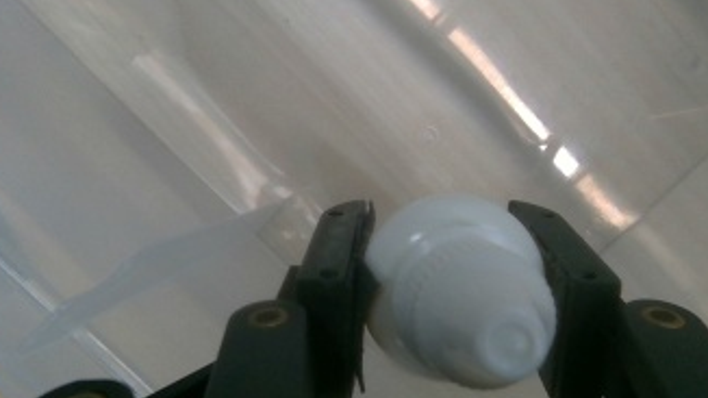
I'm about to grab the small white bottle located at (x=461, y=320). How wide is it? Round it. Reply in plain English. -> About 1 inch, judging by the image.
